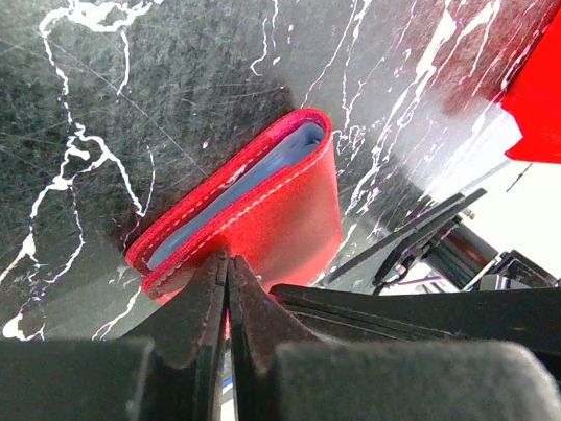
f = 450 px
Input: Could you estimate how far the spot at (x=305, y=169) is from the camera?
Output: about 5.4 inches
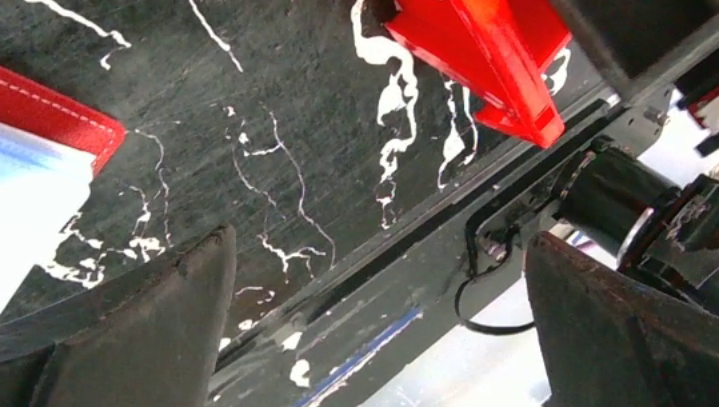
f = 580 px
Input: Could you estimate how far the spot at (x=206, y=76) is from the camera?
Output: about 7.5 inches
